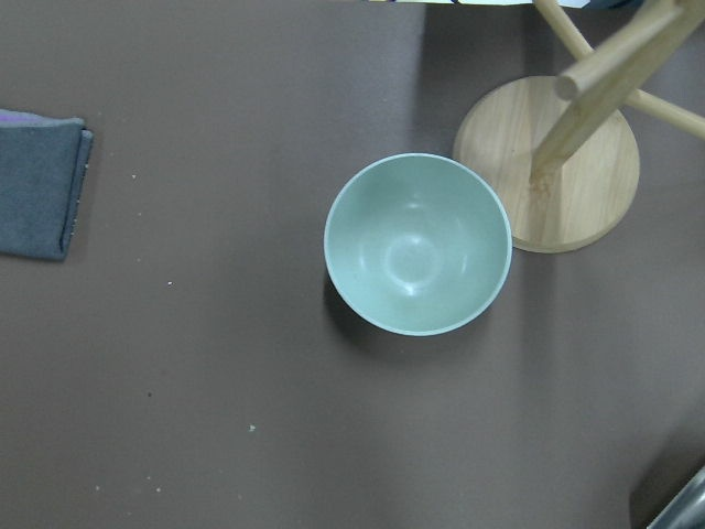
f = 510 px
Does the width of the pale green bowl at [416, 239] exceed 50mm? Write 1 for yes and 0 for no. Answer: 1
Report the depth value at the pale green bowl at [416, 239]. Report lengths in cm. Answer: Its depth is about 42.0cm.
